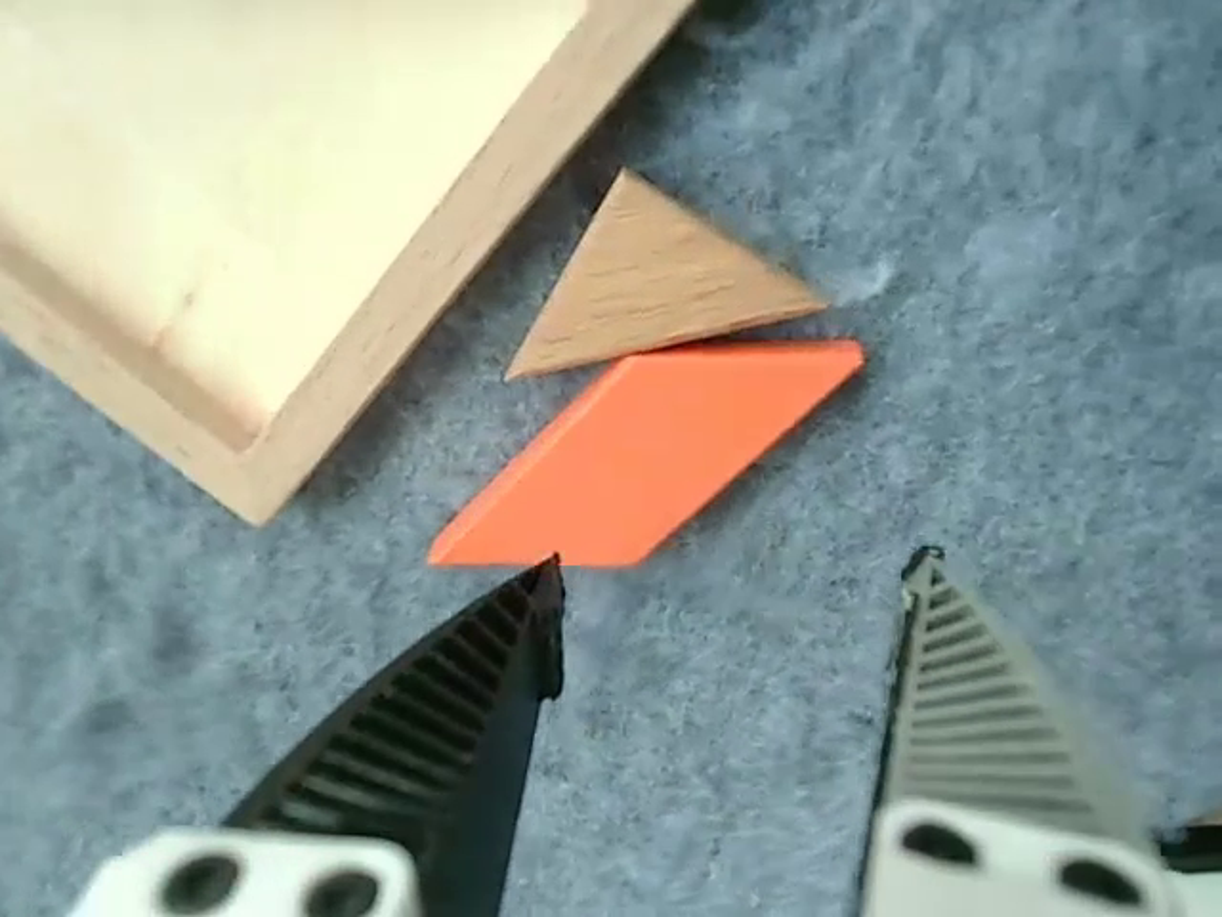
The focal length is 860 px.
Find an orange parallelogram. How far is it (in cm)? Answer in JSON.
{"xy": [673, 421], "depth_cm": 12.8}
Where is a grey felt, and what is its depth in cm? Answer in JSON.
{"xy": [990, 172], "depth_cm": 12.1}
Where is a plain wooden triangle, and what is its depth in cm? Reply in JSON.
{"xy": [652, 281], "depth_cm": 12.0}
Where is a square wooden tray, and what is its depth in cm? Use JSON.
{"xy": [252, 191], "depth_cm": 12.7}
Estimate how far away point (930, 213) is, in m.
0.12
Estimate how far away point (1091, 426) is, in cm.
13.4
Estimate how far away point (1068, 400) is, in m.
0.13
